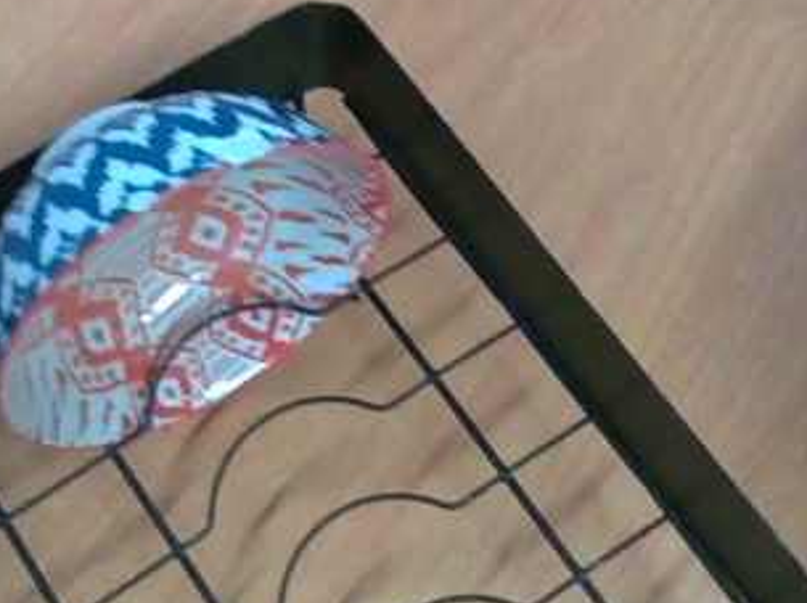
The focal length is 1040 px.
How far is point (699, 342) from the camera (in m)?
0.34
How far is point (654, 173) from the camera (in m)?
0.36
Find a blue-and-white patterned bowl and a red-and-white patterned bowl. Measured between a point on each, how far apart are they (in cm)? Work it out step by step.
Blue-and-white patterned bowl: pixel (128, 152), depth ≈ 23.3 cm
Red-and-white patterned bowl: pixel (210, 281), depth ≈ 32.5 cm
Difference across the image ≈ 2.9 cm
Depth difference = 32.5 − 23.3 = 9.2 cm
Straight-line distance = √(difference across the image² + depth difference²) = √(2.9² + 9.2²) = 9.6 cm
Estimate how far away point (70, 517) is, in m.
0.32
